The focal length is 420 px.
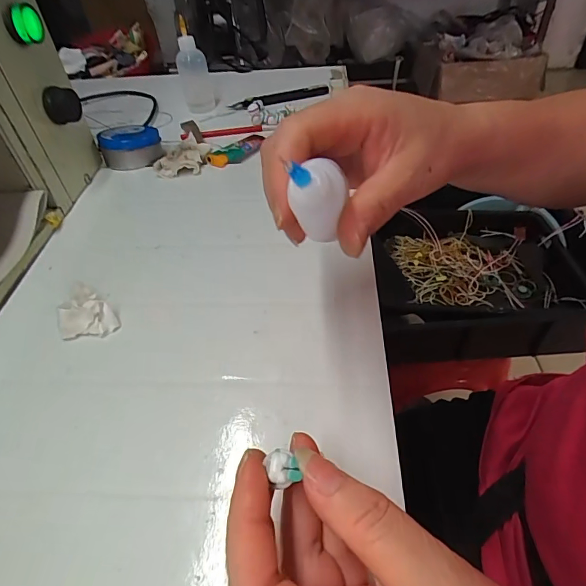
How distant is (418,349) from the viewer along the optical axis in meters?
0.574

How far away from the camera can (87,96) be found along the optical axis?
0.598 m

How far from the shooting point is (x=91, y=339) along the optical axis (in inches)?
11.36

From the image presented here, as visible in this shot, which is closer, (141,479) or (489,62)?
(141,479)

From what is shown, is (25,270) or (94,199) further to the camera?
(94,199)

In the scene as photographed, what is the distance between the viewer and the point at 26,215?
351mm

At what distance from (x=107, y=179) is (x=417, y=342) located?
0.423 m

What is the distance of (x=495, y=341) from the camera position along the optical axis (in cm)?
57.8

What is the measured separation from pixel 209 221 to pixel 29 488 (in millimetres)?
232

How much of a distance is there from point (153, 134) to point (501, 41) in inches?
73.78

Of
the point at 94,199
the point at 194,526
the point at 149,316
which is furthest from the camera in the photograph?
the point at 94,199

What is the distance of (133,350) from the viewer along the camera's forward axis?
281 millimetres

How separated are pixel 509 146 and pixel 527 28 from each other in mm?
2187

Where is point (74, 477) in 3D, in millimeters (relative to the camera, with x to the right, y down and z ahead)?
(-117, 99, 224)

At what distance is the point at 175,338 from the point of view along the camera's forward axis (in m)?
0.288

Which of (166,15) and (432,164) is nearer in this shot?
(432,164)

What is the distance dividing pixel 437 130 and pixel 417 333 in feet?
1.216

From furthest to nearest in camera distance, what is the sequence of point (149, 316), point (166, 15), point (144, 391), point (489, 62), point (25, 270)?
point (489, 62)
point (166, 15)
point (25, 270)
point (149, 316)
point (144, 391)

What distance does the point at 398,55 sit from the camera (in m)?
2.022

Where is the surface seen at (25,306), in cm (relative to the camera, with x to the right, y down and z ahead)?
(-20.3, 1.0, 31.8)

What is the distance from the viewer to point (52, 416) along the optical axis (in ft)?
0.827

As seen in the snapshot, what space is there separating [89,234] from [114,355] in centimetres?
14.7

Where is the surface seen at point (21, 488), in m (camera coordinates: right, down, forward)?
(-0.144, 0.103, 0.222)
